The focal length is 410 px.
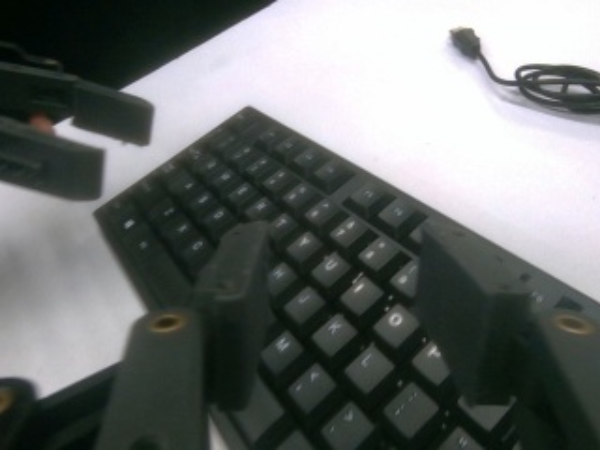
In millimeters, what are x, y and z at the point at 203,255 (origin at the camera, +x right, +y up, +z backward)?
(-48, -15, -203)

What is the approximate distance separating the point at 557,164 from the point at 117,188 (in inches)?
11.12

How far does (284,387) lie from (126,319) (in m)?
0.11

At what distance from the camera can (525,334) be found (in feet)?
0.23

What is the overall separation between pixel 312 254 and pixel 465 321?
0.11m

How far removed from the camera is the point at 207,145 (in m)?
0.27

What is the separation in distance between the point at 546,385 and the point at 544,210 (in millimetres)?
159

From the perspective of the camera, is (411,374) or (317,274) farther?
(317,274)

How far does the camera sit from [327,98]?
30.7 cm

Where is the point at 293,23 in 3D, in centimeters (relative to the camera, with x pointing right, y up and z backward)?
(-0.7, 20.8, -42.0)

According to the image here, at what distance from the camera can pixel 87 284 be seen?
0.785ft

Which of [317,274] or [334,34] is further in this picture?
[334,34]

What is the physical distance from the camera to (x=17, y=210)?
30.9 centimetres

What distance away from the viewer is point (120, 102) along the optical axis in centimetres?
21.6

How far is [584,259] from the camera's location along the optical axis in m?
0.17

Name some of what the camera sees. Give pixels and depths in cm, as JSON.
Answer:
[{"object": "keyboard", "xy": [194, 225], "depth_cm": 22.7}]

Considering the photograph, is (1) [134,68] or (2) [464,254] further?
(1) [134,68]

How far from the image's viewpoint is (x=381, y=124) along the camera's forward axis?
27.0cm
